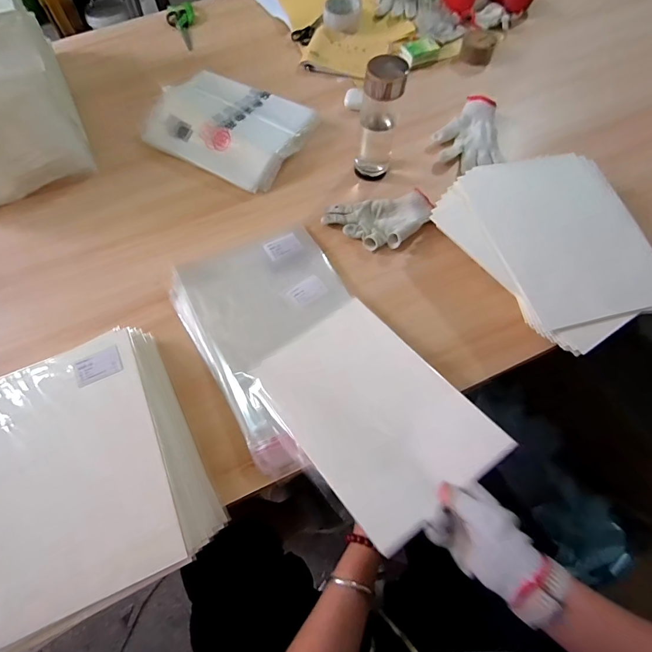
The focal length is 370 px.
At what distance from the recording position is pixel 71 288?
2.074 ft

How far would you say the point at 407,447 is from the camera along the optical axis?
0.490 m

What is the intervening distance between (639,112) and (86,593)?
191.8cm

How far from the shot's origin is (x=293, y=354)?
56.7cm

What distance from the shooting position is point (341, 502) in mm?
439

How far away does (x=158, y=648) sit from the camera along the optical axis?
1068mm

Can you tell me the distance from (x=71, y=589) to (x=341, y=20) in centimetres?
117.5

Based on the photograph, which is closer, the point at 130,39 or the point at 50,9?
the point at 130,39

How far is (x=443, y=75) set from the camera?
2.920 feet

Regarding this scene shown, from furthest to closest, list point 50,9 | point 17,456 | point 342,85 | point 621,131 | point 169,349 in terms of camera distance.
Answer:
1. point 50,9
2. point 621,131
3. point 342,85
4. point 169,349
5. point 17,456

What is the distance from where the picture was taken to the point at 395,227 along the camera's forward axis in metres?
0.661

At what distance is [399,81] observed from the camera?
0.589 meters

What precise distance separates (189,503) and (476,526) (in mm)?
319

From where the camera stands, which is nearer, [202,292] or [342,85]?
[202,292]

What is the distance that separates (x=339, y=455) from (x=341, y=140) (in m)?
0.610

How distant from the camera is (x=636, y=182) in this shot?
1.160m

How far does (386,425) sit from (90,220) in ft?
2.177

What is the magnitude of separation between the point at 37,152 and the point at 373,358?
0.728 metres

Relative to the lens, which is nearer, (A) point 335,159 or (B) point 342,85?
(A) point 335,159

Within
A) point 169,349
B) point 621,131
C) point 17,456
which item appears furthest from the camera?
point 621,131

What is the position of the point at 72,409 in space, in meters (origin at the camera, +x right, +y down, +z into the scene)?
(-0.328, 0.108, 0.448)

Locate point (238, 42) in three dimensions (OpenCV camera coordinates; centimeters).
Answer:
(-22.3, -70.7, 94.0)

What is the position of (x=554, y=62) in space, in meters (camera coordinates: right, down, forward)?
(0.806, -0.941, 1.449)
